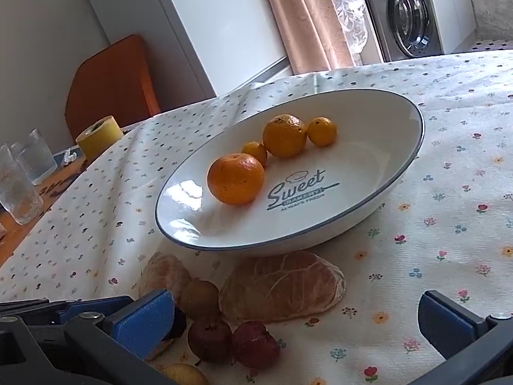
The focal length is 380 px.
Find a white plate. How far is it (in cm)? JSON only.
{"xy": [315, 196], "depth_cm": 27.7}
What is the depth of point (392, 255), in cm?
21.6
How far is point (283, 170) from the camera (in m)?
0.322
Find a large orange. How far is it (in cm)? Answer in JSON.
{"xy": [236, 175], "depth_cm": 28.1}
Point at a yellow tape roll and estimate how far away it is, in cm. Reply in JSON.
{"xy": [105, 131], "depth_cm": 57.7}
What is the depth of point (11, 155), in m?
0.472
